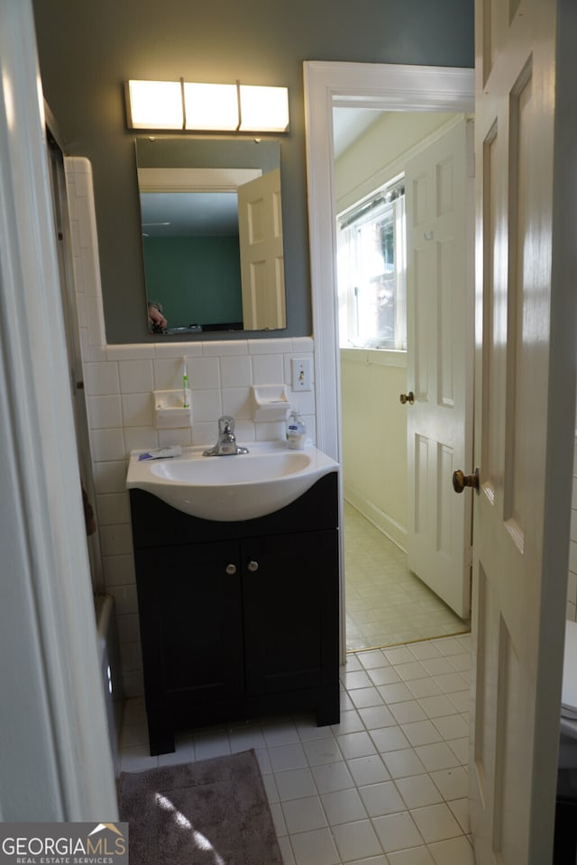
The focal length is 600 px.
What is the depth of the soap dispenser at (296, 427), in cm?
217.4
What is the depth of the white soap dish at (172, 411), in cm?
214.5
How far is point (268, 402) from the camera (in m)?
2.23
